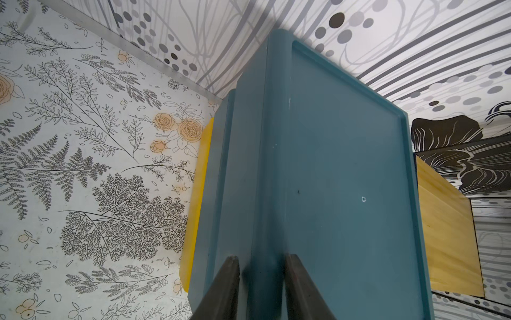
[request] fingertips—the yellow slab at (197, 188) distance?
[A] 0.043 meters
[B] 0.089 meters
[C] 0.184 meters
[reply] C
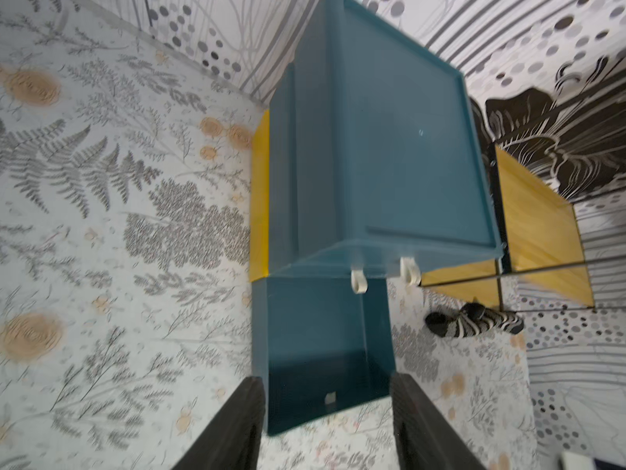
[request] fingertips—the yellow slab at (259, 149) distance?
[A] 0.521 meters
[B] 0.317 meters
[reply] B
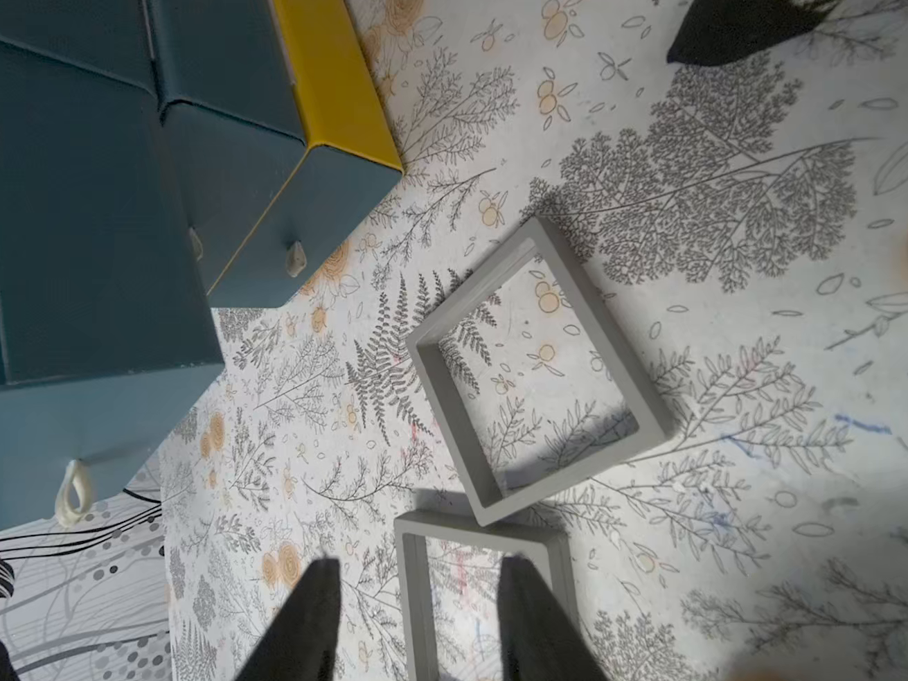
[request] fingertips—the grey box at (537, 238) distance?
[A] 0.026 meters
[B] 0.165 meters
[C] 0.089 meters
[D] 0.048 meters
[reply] B
